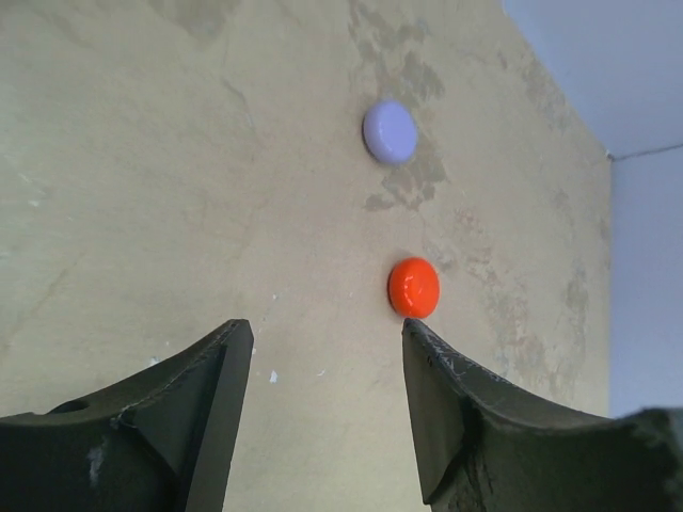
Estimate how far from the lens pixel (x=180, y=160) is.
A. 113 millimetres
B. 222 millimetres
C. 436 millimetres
B.
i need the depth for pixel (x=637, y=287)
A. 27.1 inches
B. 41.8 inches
A.
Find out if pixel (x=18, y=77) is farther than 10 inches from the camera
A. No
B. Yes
A.
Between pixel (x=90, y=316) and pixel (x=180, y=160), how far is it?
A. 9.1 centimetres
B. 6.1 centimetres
A.
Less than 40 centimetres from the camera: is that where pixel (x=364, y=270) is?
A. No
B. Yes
B.
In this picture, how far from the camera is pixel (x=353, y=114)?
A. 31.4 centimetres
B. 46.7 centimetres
A.
